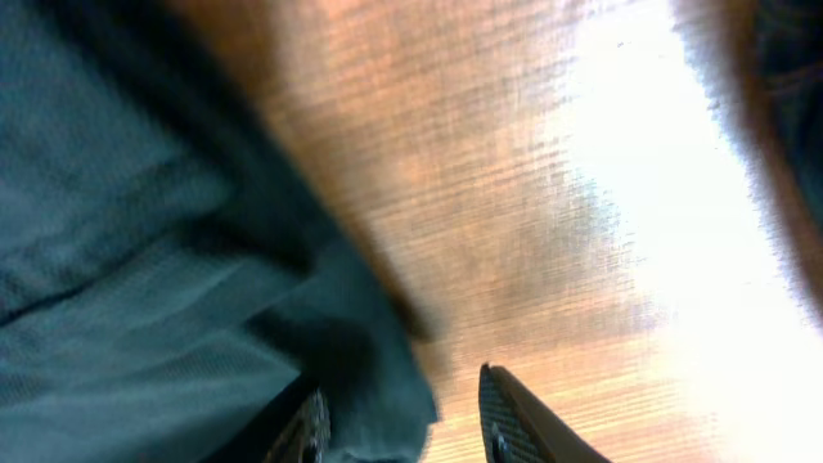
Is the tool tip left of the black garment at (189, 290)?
no
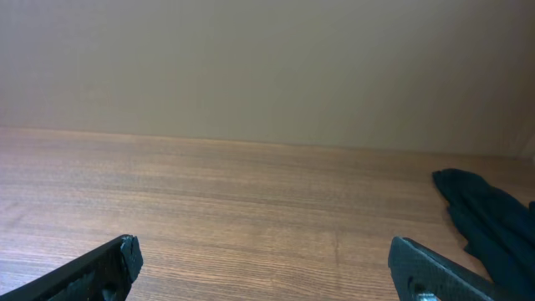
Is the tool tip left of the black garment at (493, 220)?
yes
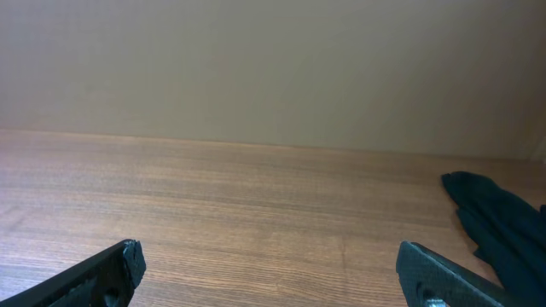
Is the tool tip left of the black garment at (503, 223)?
yes
